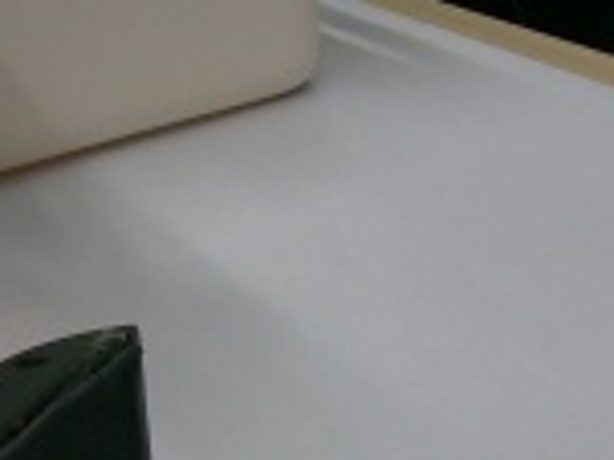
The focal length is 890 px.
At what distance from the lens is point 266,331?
29.8cm

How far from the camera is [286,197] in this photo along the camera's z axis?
1.257 ft

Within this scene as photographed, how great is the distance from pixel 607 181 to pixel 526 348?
0.13 meters

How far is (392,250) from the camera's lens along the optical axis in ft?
1.11

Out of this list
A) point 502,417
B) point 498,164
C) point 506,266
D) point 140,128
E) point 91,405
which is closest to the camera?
point 91,405

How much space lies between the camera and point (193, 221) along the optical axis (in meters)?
0.37

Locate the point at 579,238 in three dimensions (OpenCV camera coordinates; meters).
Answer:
(0.107, 0.003, 0.337)

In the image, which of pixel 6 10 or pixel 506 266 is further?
pixel 6 10

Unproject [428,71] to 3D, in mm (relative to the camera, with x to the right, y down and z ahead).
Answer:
(72, -92, 515)

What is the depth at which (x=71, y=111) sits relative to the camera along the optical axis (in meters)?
0.41

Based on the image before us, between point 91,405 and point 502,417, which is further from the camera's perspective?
point 502,417

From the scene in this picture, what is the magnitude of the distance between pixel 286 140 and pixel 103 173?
0.08m

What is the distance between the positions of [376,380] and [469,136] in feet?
0.62

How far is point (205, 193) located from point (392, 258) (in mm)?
96

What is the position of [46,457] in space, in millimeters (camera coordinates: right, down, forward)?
(-20, 18, 74)

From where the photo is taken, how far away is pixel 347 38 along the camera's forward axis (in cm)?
56.9

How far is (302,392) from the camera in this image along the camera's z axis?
26.9 cm

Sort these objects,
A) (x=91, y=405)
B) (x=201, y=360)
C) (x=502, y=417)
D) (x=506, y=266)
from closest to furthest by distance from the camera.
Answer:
1. (x=91, y=405)
2. (x=502, y=417)
3. (x=201, y=360)
4. (x=506, y=266)

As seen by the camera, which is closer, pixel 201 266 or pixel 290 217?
pixel 201 266

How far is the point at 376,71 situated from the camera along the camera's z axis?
0.52 meters

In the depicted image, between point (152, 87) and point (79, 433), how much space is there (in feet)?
1.19

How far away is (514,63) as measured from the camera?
1.703ft

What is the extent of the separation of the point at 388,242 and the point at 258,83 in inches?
5.83
